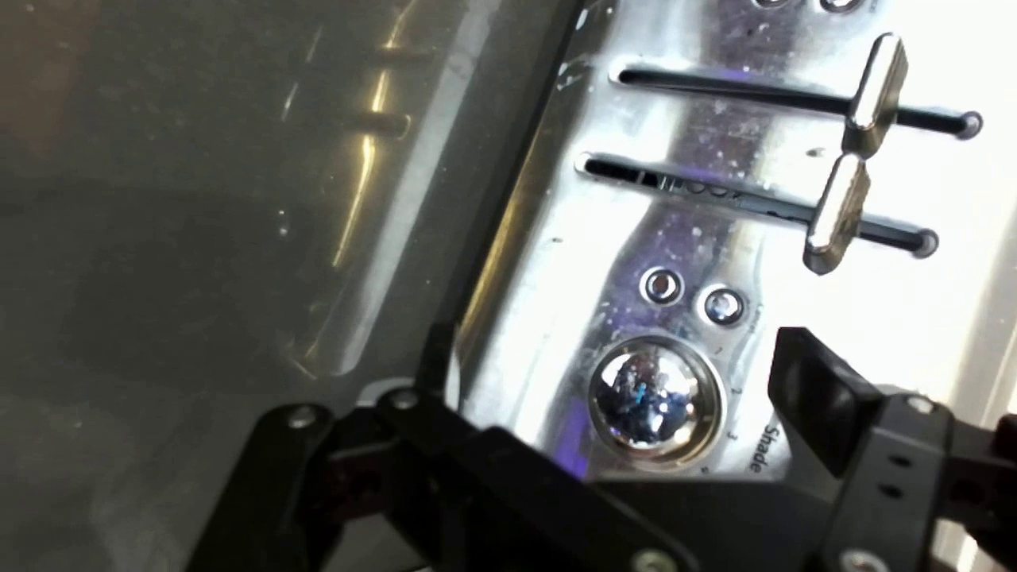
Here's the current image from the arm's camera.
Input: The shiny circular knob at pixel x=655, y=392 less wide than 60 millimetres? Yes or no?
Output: yes
